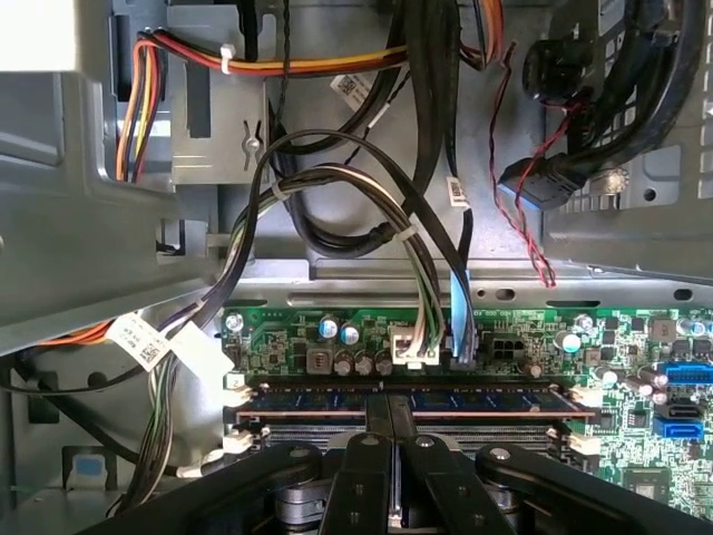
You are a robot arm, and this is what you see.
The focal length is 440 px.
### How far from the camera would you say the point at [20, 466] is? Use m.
0.215 metres

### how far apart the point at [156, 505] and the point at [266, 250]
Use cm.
13.7 centimetres

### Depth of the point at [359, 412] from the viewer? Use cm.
17.0 centimetres

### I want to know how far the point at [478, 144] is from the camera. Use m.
0.203 metres

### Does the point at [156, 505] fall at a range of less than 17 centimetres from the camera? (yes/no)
Yes

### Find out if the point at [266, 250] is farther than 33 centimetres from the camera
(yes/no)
No

